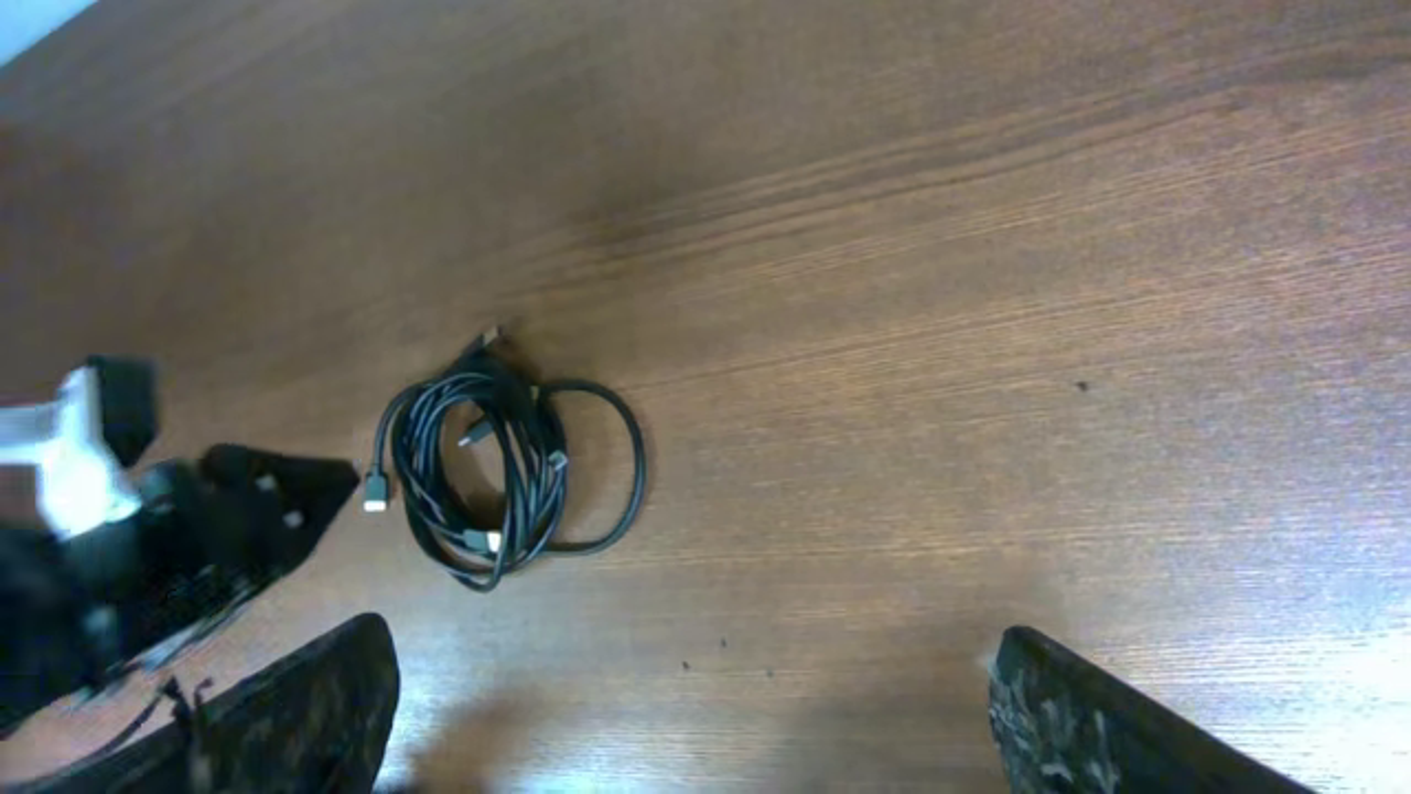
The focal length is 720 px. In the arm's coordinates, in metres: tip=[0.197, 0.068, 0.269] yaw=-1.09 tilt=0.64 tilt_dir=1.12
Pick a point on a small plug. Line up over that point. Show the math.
Small plug: pixel (375, 488)
Going straight down, the gripper lands at: (935, 508)
Error right in the picture: about -0.357 m
Error up in the picture: about -0.001 m
Picture right, in the arm's axes = (cos(yaw), sin(yaw)) = (cos(-1.09), sin(-1.09)) = (0.462, -0.887)
Picture up, in the arm's axes = (-sin(yaw), cos(yaw)) = (0.887, 0.462)
Move = error right * picture right + error up * picture up = -0.357 * (0.462, -0.887) + (-0.001) * (0.887, 0.462) = (-0.166, 0.316) m
Target = tip + move = (0.197, 0.068) + (-0.166, 0.316) = (0.031, 0.384) m
Length of the move = sqrt((-0.166)^2 + 0.316^2) = 0.357 m
Lined up already (within 0.02 m)? 0.357 >= 0.02, so no
